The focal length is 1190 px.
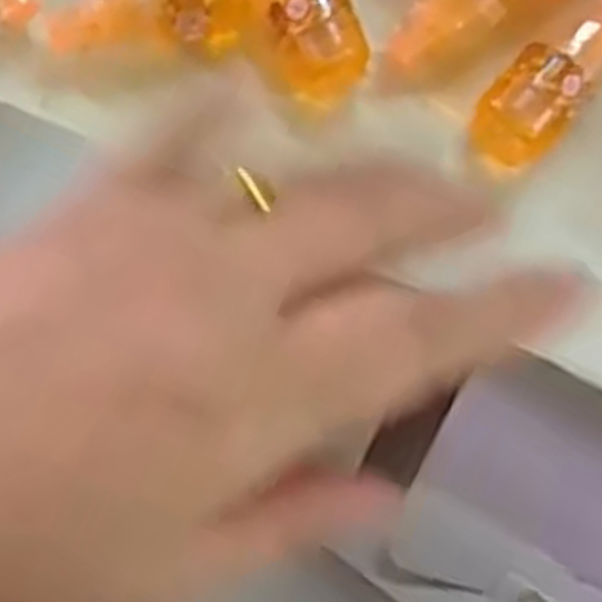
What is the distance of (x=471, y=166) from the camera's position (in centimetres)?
43.9

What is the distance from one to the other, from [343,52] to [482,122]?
5.6 cm

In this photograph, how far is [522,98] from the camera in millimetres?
422

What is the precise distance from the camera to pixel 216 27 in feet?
1.428

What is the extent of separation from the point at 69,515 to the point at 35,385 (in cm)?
2.3

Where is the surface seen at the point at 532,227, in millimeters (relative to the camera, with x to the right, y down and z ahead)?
(84, -27, 436)

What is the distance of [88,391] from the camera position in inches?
8.25

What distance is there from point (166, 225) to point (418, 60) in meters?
0.231

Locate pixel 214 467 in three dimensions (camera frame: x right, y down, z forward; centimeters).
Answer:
(-1.6, 3.0, 21.6)

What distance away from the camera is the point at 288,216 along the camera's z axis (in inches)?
9.52

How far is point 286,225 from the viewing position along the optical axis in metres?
0.239

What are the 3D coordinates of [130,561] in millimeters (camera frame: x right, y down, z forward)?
(-31, 47, 219)

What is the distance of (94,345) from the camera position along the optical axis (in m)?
0.213

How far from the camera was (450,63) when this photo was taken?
440 mm

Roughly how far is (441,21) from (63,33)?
0.447 ft

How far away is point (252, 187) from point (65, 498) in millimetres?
75

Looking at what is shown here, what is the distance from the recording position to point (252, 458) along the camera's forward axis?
22.0 cm
